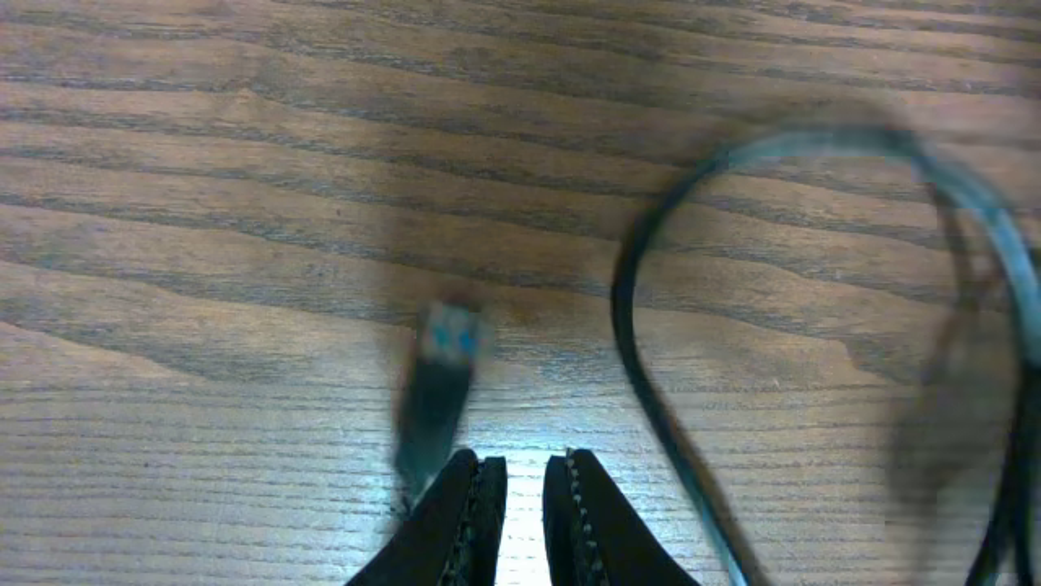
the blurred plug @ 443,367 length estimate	6cm.
